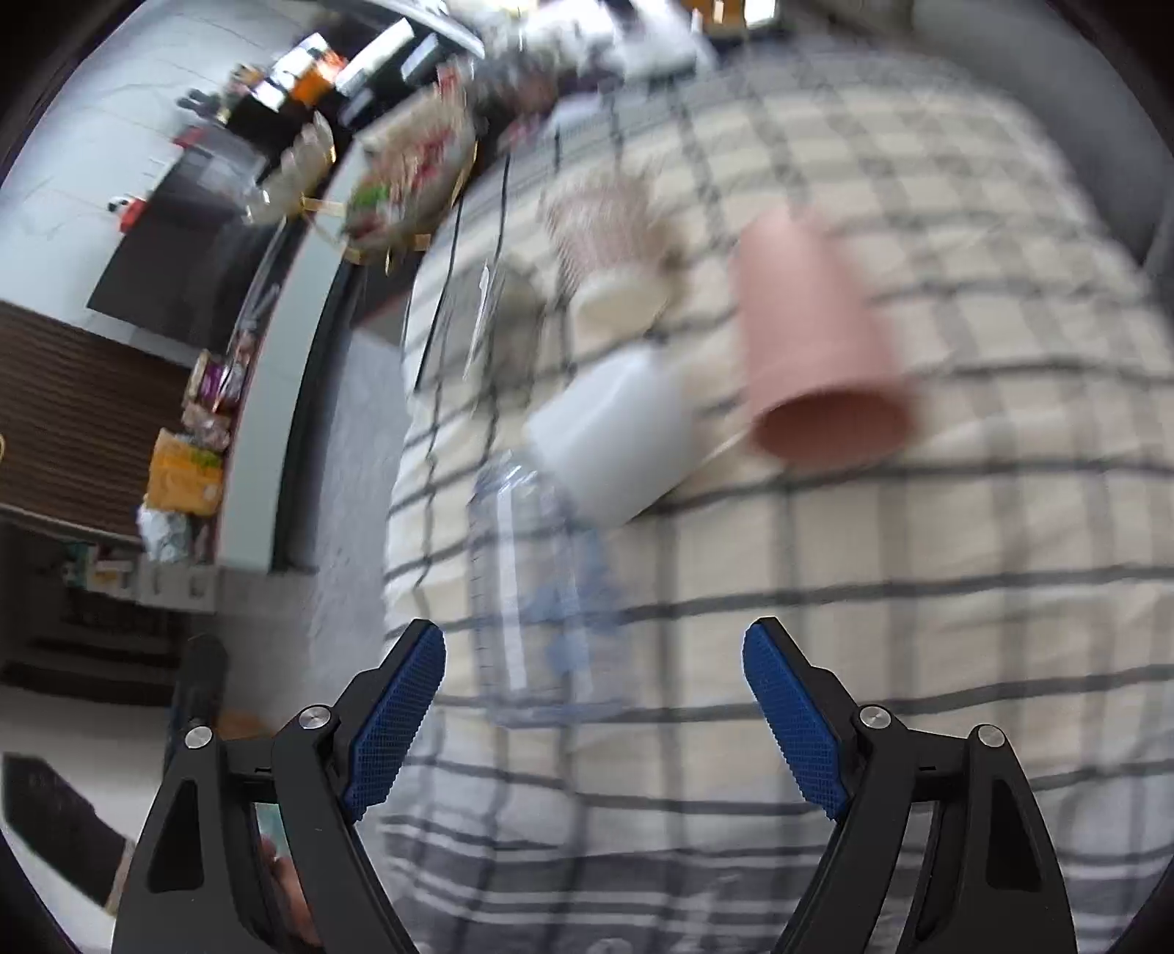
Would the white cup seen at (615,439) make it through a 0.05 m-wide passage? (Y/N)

N.

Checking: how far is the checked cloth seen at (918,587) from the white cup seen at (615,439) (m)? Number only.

0.148

